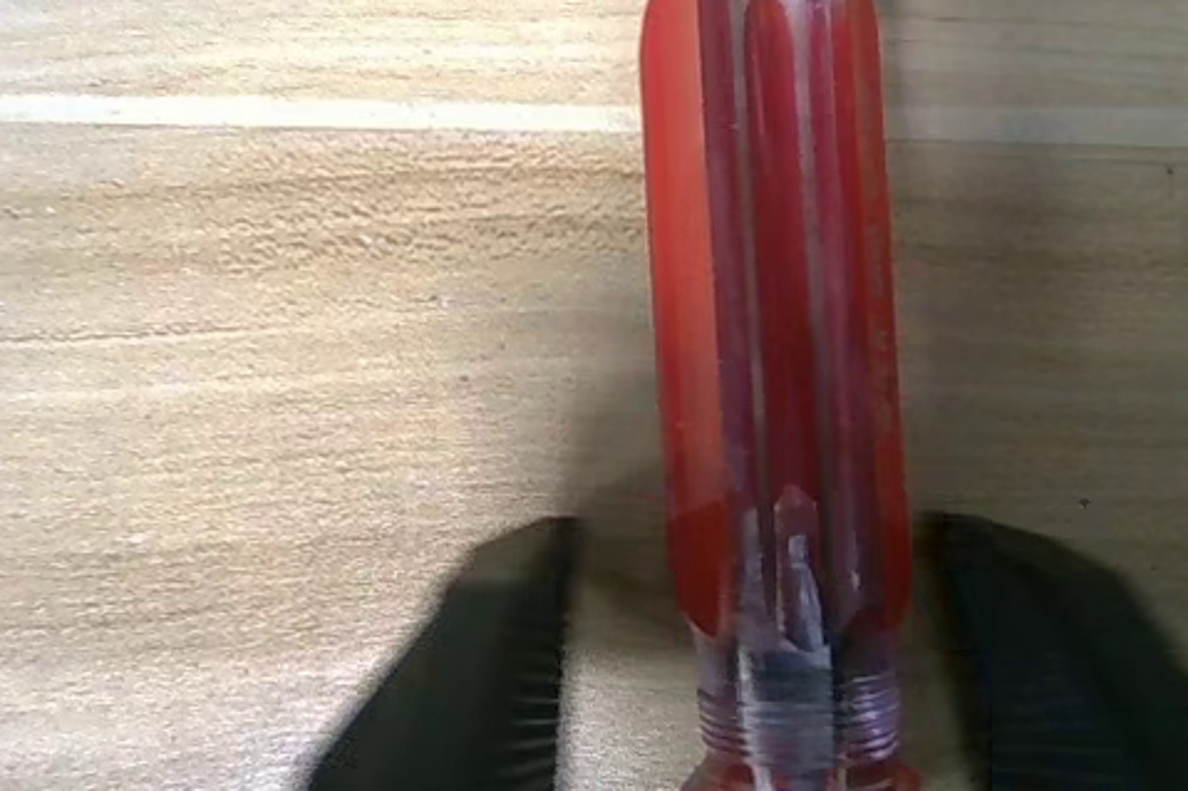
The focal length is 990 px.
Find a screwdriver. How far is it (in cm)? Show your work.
Pixel: (777, 328)
Opposite edges: (667, 498), (905, 484)
Span in pixels = √((905 − 667)² + (498 − 484)²) = 238 px
Physical span ≈ 2.2 cm
Distance = focal length × physical span / span in pixels = 990 × 2.2 / 238 = 9.2 cm
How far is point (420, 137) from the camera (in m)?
0.10
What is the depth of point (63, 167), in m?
0.11
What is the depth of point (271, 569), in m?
0.11
